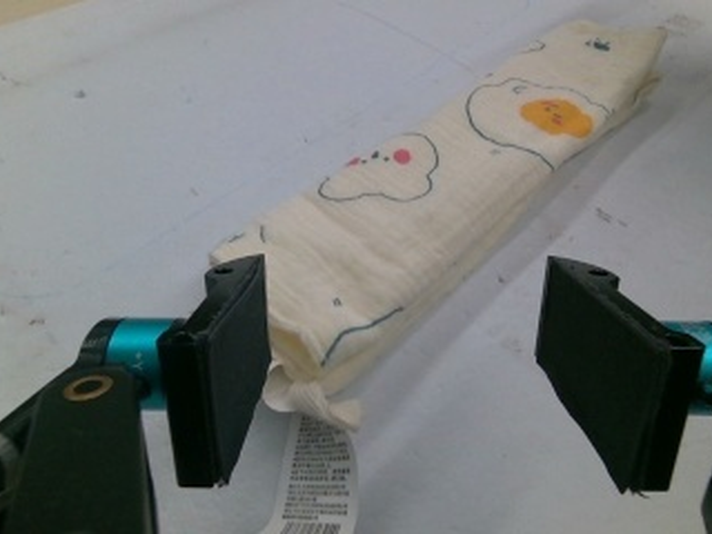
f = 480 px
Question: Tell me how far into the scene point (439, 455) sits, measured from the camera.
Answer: 0.164 metres.

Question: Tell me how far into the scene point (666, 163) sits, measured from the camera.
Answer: 0.278 metres.

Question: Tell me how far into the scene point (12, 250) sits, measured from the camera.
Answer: 0.199 metres.

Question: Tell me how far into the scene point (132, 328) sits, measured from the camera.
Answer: 0.080 metres.

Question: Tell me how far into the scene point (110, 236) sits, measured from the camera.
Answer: 0.207 metres.

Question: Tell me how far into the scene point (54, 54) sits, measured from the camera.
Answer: 0.286 metres.

